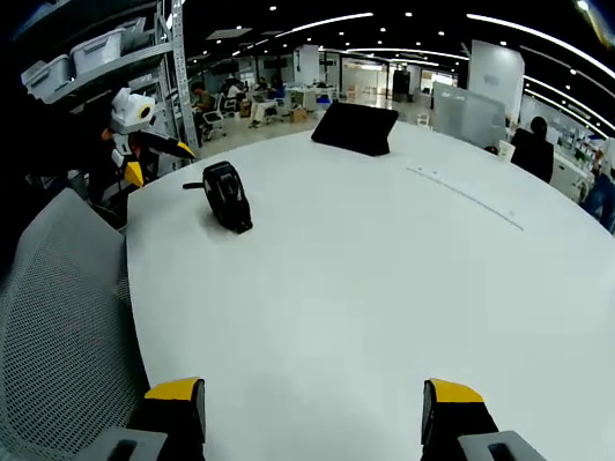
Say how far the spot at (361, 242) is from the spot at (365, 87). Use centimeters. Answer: 580 cm
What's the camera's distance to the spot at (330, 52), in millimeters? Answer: 4659 mm
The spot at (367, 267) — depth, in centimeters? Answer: 25 cm
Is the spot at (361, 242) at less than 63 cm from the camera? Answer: yes
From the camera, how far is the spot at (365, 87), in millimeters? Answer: 4853 mm
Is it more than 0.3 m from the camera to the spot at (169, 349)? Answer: no
